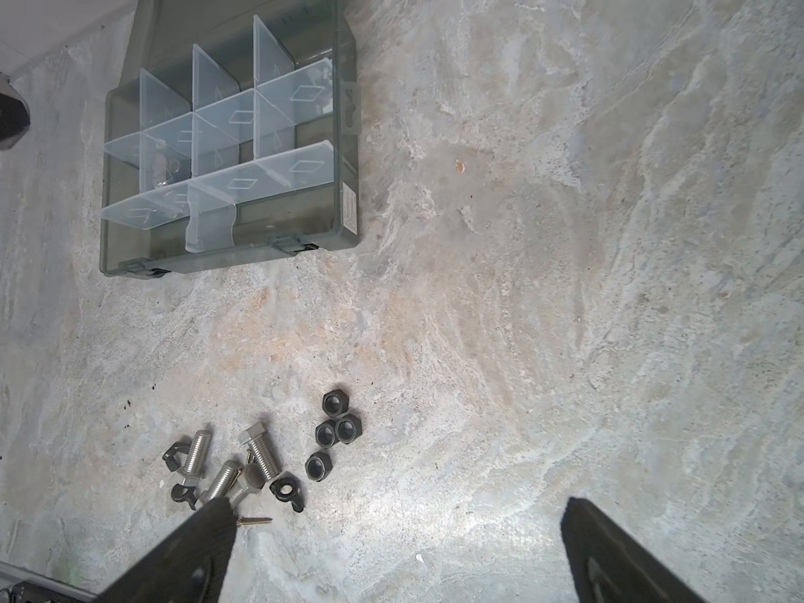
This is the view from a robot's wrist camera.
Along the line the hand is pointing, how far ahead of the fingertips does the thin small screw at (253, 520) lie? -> 15.8 cm
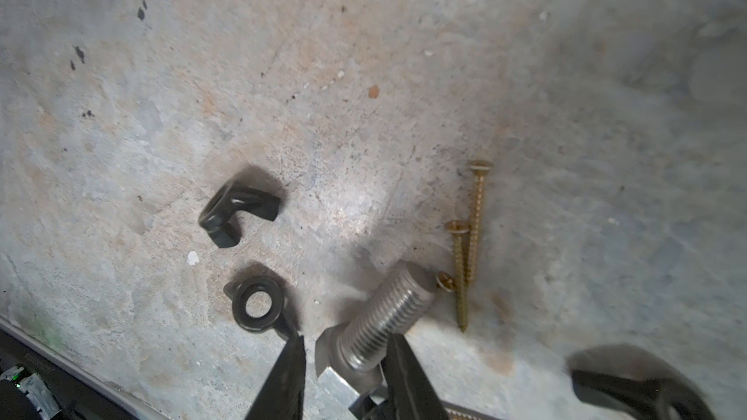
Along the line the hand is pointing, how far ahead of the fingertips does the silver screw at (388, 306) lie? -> 0.9 cm
